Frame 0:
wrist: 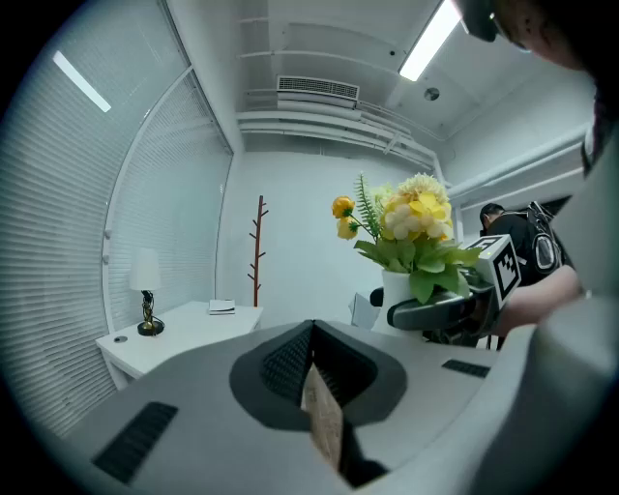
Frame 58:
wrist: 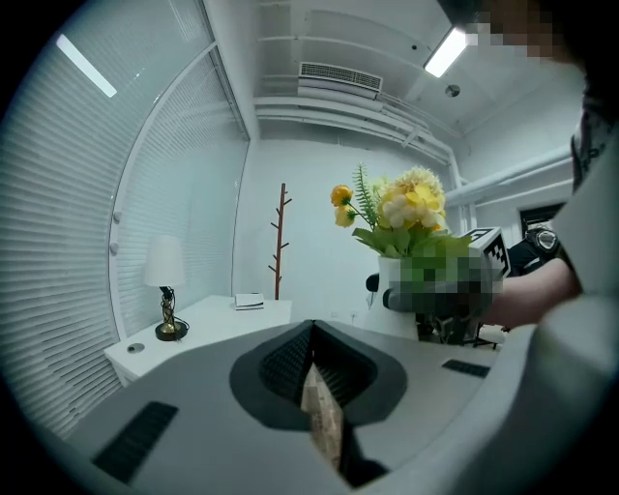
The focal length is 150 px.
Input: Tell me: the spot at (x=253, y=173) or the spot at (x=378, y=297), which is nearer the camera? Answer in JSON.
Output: {"value": "spot at (x=378, y=297)"}
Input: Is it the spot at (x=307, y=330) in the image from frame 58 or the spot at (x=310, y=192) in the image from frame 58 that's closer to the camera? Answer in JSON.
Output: {"value": "spot at (x=307, y=330) in the image from frame 58"}
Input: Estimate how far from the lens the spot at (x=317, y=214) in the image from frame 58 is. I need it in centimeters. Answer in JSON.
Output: {"value_cm": 116.5}
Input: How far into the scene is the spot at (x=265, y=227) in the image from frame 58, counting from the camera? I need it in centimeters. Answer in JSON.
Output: {"value_cm": 111.4}
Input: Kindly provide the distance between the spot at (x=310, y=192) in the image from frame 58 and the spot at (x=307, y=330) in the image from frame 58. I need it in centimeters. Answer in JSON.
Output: {"value_cm": 117.3}
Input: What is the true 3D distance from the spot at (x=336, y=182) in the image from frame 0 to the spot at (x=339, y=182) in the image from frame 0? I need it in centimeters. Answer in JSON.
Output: {"value_cm": 3.6}
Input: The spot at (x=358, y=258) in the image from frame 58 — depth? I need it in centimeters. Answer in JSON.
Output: {"value_cm": 121.4}
